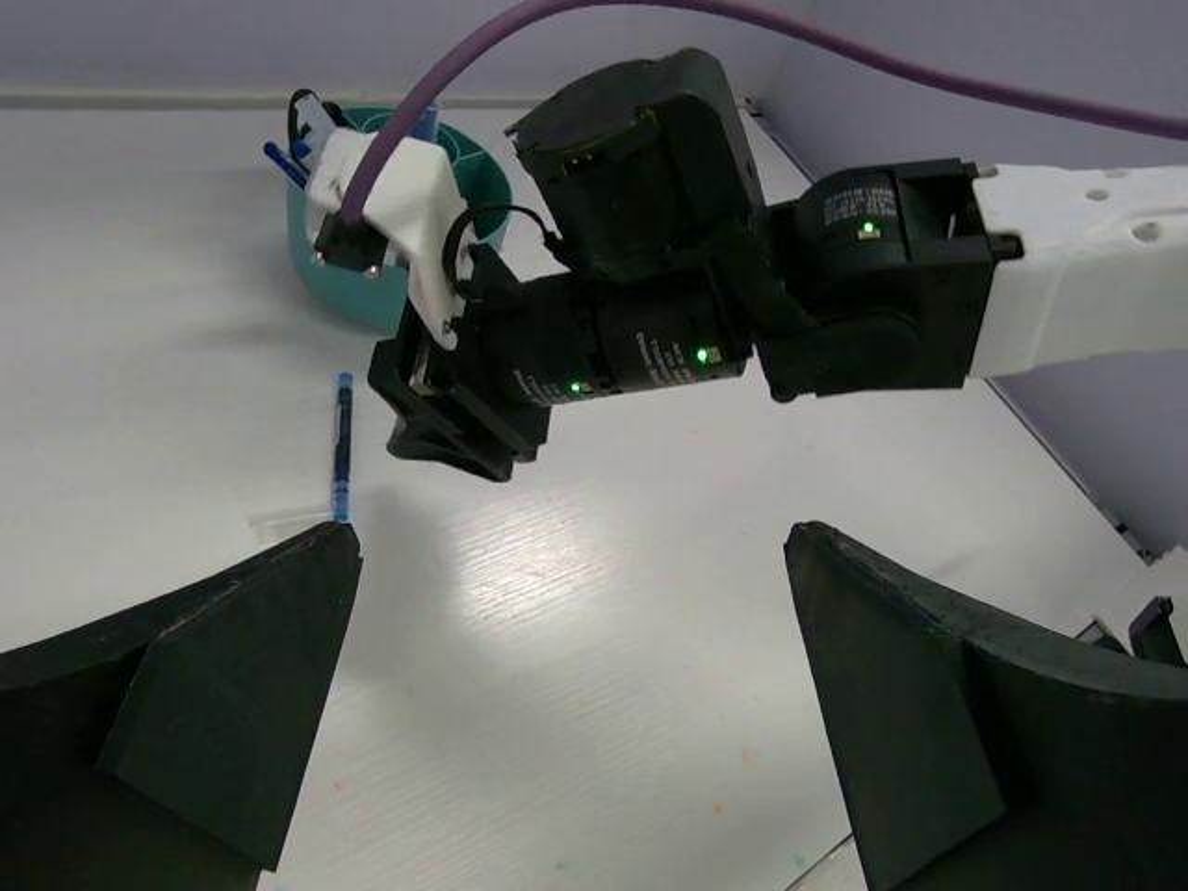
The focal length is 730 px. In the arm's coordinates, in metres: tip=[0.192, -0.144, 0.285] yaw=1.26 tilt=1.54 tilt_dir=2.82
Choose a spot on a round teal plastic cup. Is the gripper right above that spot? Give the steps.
Round teal plastic cup: pixel (374, 305)
Where the gripper would land: (404, 806)
Offset right in the picture ≈ -0.072 m
Offset up in the picture ≈ 0.297 m
Picture right, in the arm's axes = (cos(yaw), sin(yaw)) = (cos(1.26), sin(1.26)) = (0.306, 0.952)
Picture up, in the arm's axes = (-sin(yaw), cos(yaw)) = (-0.952, 0.306)
Move = offset right · picture right + offset up · picture up = -0.072 · (0.306, 0.952) + 0.297 · (-0.952, 0.306) = (-0.305, 0.022) m
Target = tip + move = (0.192, -0.144) + (-0.305, 0.022) = (-0.113, -0.122) m
Length of the move = √((-0.305)² + 0.022²) = 0.306 m
Lined up (within 0.02 m)? 0.306 ≥ 0.02, so no
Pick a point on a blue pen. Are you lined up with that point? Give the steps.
Blue pen: pixel (340, 502)
Where the gripper would land: (404, 806)
Offset right in the picture ≈ -0.064 m
Offset up in the picture ≈ 0.162 m
Picture right, in the arm's axes = (cos(yaw), sin(yaw)) = (cos(1.26), sin(1.26)) = (0.306, 0.952)
Picture up, in the arm's axes = (-sin(yaw), cos(yaw)) = (-0.952, 0.306)
Move = offset right · picture right + offset up · picture up = -0.064 · (0.306, 0.952) + 0.162 · (-0.952, 0.306) = (-0.174, -0.011) m
Target = tip + move = (0.192, -0.144) + (-0.174, -0.011) = (0.018, -0.155) m
Length of the move = √((-0.174)² + (-0.011)²) = 0.174 m
Lined up (within 0.02 m)? 0.174 ≥ 0.02, so no
